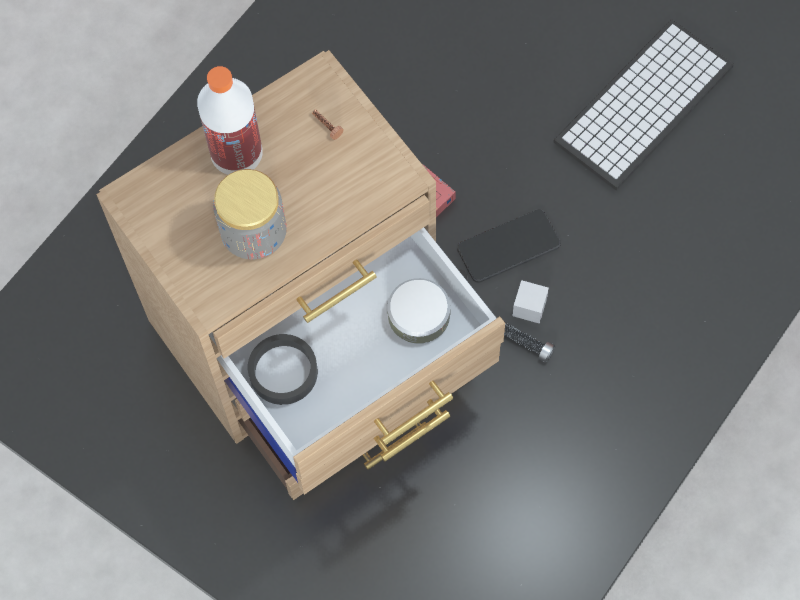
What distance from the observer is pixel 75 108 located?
3692 mm

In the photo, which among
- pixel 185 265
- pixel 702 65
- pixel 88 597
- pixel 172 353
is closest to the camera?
pixel 185 265

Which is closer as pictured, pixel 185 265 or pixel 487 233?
pixel 185 265

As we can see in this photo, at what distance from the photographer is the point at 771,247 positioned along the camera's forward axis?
2.615m

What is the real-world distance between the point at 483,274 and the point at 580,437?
0.298m

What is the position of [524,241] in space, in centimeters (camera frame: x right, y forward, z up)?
(19.5, 261.8, 9.1)

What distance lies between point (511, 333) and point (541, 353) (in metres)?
0.057

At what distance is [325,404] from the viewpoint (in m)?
2.241

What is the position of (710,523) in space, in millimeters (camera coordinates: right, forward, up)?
(613, 3305, -441)

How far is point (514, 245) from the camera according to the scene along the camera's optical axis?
8.580 ft

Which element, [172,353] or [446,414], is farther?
[172,353]

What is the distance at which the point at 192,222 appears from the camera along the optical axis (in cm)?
216.4

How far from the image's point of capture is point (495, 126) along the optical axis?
2707mm

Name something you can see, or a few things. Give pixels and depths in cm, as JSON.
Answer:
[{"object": "can", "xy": [418, 310], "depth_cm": 225.4}]

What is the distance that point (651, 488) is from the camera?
2.468 m

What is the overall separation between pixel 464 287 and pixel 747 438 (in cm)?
131.7

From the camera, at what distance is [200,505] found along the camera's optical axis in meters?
2.470

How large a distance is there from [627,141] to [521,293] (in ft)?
1.073
